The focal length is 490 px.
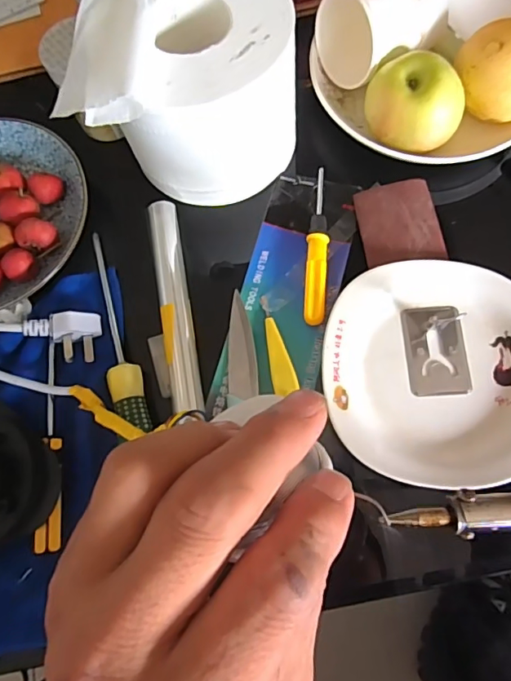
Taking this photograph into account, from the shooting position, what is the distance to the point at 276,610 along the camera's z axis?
0.129 m

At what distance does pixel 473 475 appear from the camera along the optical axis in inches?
13.11

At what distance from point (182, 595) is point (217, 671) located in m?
0.018

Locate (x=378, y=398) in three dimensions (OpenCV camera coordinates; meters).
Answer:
(0.089, 0.041, 0.359)

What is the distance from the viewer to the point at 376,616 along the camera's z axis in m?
0.734

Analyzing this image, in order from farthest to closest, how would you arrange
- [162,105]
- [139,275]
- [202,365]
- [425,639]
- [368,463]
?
[425,639]
[139,275]
[202,365]
[368,463]
[162,105]

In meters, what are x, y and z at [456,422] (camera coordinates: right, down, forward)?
(0.143, 0.057, 0.353)

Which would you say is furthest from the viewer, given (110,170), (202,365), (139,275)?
(110,170)

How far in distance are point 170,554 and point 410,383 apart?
0.896ft

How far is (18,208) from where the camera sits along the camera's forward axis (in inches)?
15.45

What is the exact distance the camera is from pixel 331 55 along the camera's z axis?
1.320 feet

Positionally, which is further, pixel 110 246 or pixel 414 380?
pixel 110 246

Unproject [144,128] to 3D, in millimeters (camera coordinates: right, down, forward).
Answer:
(-77, -149, 337)

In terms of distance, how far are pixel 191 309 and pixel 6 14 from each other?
0.373 metres

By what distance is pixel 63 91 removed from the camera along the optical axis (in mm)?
318

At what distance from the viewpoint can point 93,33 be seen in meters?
0.318

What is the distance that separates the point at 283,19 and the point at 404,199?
0.526 feet

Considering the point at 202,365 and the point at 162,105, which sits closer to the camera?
the point at 162,105

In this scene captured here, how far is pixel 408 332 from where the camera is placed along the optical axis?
37.4cm

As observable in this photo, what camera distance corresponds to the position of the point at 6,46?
47.2 cm

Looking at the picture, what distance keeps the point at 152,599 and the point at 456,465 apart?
0.265 metres

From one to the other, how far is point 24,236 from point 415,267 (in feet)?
1.003

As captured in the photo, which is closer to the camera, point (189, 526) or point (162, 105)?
point (189, 526)
